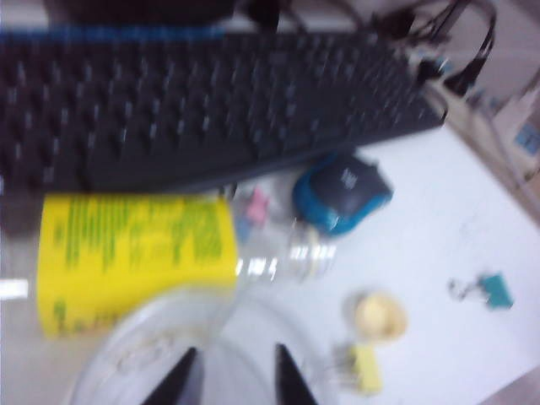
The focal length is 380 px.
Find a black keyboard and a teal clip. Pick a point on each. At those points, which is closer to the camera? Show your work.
Black keyboard: pixel (128, 109), depth ≈ 24.9 cm
Teal clip: pixel (492, 287), depth ≈ 30.2 cm
Depths: 24.9 < 30.2
Closer: black keyboard
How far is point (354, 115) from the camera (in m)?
0.345
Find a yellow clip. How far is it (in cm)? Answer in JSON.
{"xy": [366, 369], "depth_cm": 22.4}
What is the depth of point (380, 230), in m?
0.305
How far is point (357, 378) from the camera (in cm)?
22.0
